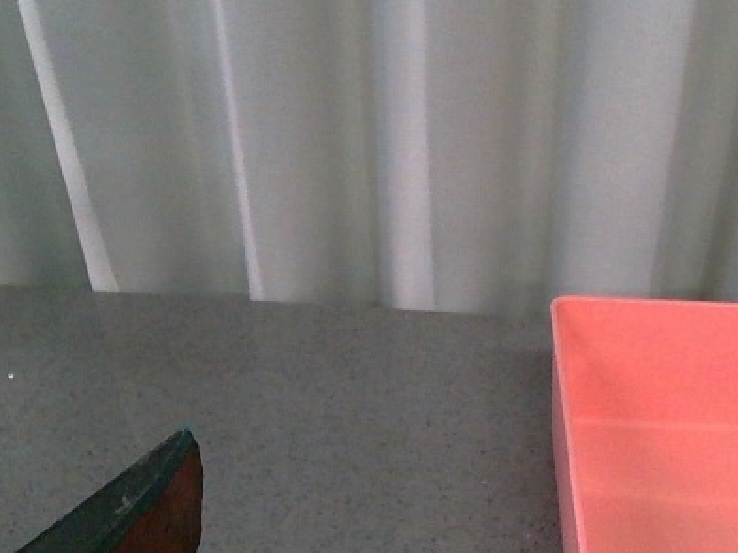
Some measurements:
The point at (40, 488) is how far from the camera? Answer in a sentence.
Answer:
The estimated depth of the point at (40, 488) from the camera is 0.522 m.
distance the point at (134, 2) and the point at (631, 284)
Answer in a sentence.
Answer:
The real-world distance between the point at (134, 2) and the point at (631, 284) is approximately 0.486 m.
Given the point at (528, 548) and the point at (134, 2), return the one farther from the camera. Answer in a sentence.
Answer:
Comparing how far the point at (528, 548) and the point at (134, 2) are from the camera, the farther is the point at (134, 2).
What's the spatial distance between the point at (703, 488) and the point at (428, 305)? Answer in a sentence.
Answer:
The segment joining the point at (703, 488) and the point at (428, 305) has a length of 0.300 m.
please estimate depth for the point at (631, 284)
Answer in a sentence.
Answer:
Along the camera's viewing axis, the point at (631, 284) is 0.654 m out.
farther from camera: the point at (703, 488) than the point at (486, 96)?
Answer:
No
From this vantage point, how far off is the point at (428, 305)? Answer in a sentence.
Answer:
The distance from the camera to the point at (428, 305) comes out to 0.696 m.
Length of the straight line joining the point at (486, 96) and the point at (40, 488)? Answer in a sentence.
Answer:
As the crow flies, the point at (486, 96) to the point at (40, 488) is 0.436 m.
